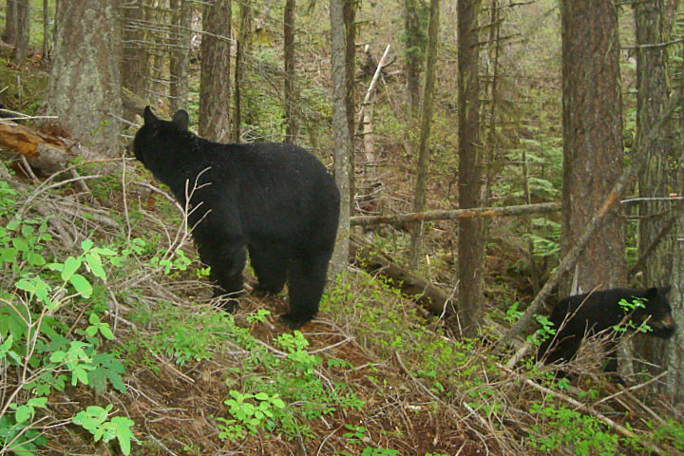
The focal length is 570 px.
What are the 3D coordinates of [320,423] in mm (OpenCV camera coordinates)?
(-168, 1533, 4477)

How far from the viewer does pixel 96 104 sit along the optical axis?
6285mm

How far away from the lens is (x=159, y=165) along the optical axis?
18.6 feet

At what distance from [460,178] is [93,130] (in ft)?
21.3

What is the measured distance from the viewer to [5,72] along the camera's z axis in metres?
9.62

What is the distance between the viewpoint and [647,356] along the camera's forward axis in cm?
844

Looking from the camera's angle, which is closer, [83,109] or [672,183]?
[83,109]

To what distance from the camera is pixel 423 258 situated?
14977 millimetres

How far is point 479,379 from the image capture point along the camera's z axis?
17.9 ft

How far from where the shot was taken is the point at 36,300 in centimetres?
358

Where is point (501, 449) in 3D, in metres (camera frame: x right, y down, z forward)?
(1.34, 1.87, 4.81)

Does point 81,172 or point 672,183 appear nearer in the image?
point 81,172

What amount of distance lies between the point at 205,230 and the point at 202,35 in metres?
4.51

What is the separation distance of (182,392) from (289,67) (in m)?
9.92

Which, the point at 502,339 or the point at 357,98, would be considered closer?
the point at 502,339

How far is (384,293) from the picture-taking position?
312 inches

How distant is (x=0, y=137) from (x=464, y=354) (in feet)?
16.5

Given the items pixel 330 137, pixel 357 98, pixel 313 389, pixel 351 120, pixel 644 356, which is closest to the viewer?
pixel 313 389

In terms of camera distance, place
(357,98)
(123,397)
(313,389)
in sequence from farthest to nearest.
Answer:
(357,98) → (313,389) → (123,397)

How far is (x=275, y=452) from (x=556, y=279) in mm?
4106

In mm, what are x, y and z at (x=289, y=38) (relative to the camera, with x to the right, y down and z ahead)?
(-1177, -4232, 12727)

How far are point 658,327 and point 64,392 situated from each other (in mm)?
7432

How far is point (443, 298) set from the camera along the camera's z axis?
32.9 ft
